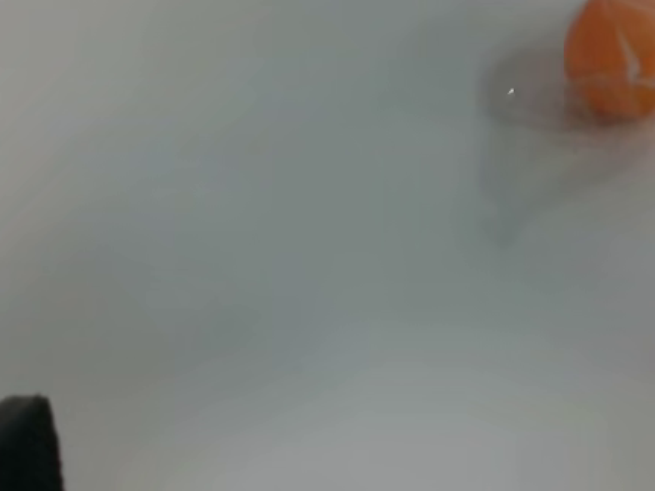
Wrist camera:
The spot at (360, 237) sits 17 inches from the camera.
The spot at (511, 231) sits 17 inches from the camera.
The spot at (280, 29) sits 22 inches from the camera.
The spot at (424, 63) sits 20 inches from the camera.
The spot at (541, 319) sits 15 inches from the camera.
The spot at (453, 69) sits 20 inches from the camera.
